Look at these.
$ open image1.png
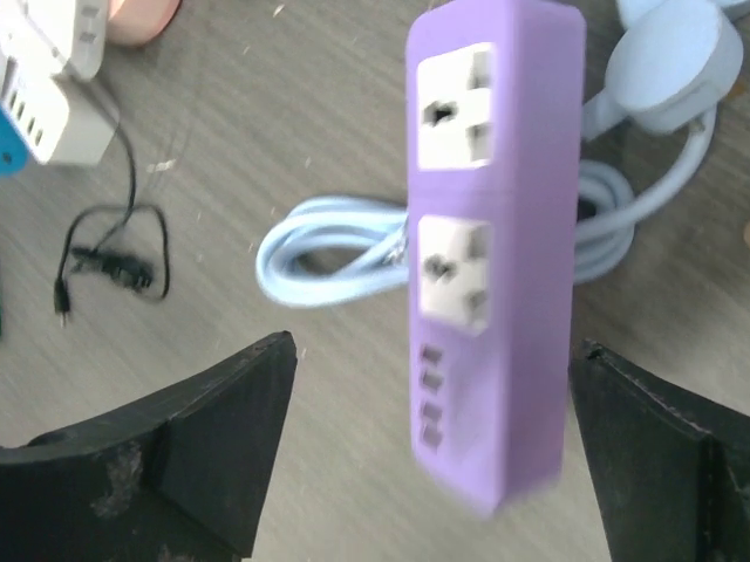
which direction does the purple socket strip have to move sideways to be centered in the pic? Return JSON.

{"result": "left"}

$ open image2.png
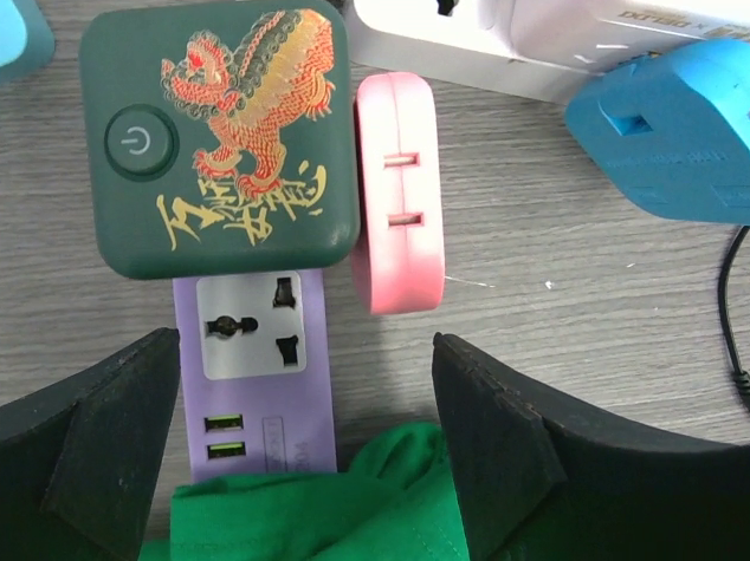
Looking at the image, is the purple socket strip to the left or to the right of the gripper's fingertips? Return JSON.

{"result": "left"}

